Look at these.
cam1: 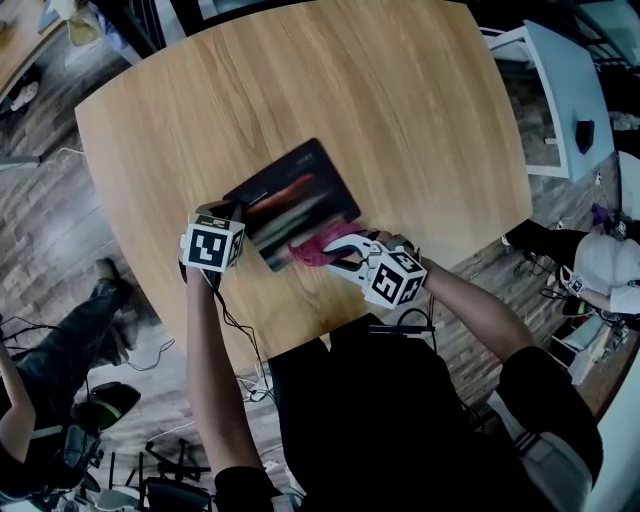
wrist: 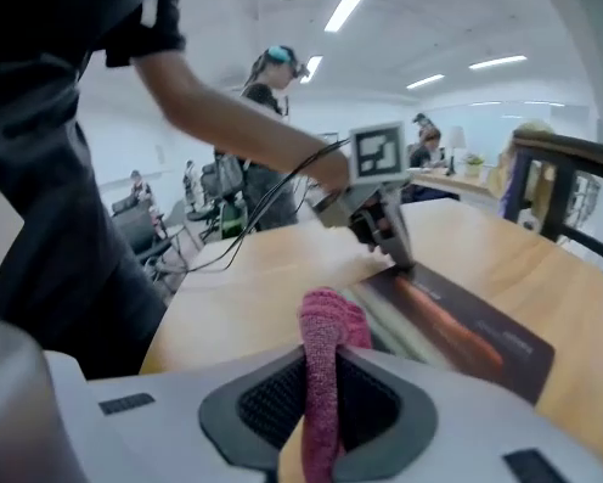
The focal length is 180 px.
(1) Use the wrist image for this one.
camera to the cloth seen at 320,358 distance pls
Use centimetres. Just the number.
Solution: 8.5
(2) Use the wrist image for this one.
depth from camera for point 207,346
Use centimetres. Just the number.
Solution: 18.5
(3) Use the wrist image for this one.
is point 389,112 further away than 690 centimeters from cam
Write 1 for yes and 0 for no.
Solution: 0
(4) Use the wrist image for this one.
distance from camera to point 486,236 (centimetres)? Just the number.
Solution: 27.5
